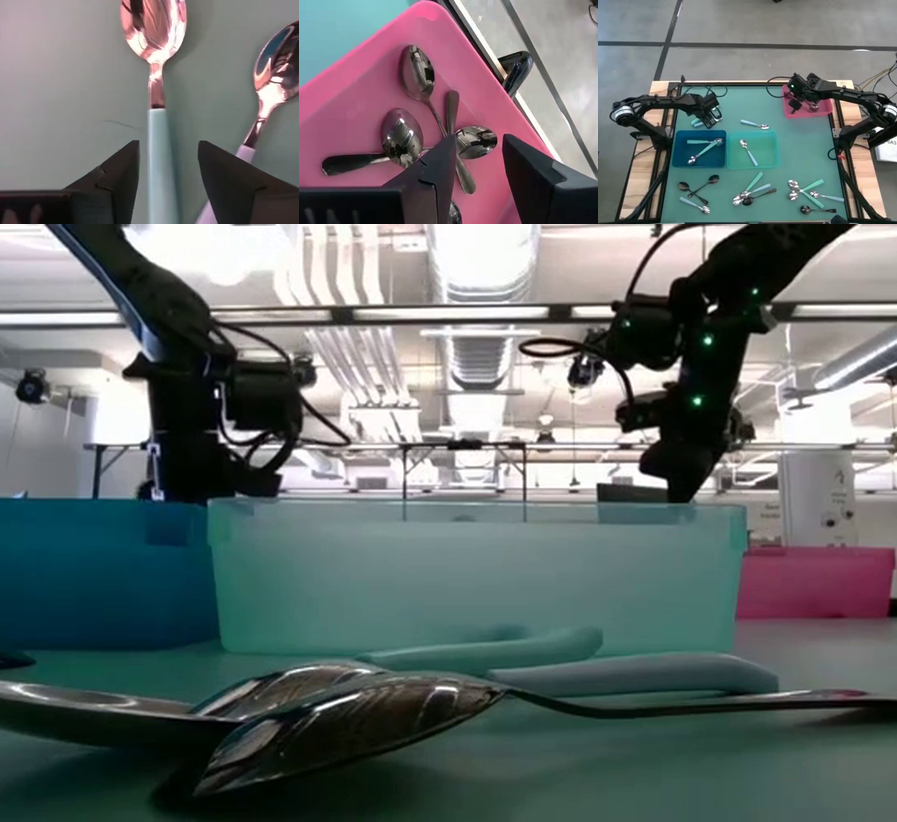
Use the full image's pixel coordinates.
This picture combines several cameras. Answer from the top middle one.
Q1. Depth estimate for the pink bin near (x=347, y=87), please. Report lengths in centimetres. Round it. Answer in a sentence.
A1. The pink bin near (x=347, y=87) is at a depth of 18 cm.

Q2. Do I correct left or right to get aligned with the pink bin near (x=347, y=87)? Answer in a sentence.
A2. In the photo, the pink bin near (x=347, y=87) is found to the left of the gripper.

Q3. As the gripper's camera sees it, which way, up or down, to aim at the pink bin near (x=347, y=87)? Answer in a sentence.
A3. Per the wrist feed, pointing the jaws at the pink bin near (x=347, y=87) needs a move up.

